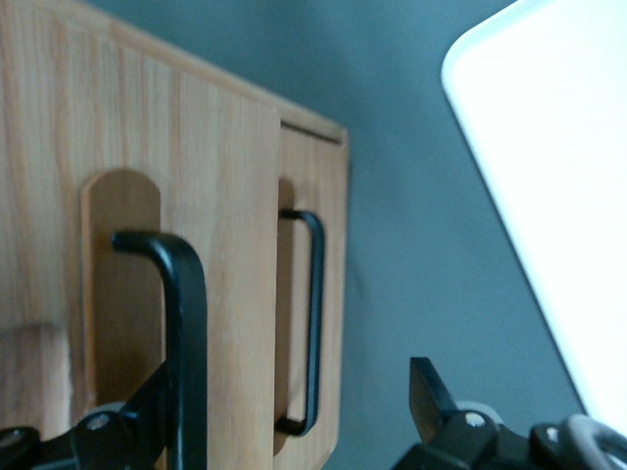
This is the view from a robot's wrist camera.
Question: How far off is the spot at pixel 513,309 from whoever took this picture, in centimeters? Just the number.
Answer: 33.2

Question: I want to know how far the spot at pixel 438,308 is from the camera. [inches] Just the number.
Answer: 14.3

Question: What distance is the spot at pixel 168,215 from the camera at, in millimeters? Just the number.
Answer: 167

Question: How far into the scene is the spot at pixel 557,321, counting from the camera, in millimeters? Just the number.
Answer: 313

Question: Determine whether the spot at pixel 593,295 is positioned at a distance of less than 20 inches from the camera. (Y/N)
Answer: Y

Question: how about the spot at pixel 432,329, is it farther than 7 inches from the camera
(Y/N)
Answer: Y

